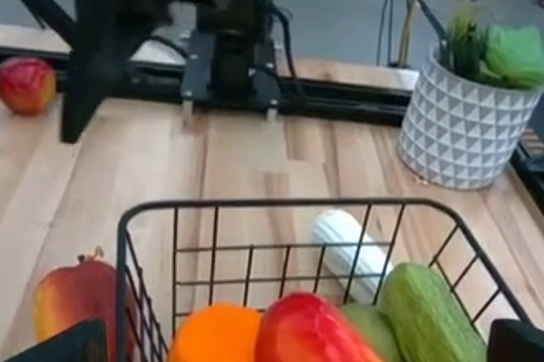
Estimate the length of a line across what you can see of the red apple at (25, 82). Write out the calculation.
Real size ≈ 6.4 cm
Edges: (25, 57), (25, 114)
Apparent size = 114 - 57 = 57 px
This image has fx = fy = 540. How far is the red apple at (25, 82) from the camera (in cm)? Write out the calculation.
Distance = focal length × real size / apparent size = 540 × 6.4 / 57 = 60.6 cm
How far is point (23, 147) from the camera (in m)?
0.574
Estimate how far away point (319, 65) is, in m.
0.800
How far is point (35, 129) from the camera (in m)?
0.599
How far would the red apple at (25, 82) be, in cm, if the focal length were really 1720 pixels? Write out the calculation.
Distance = focal length × real size / apparent size = 1720 × 6.4 / 57 = 193.1 cm
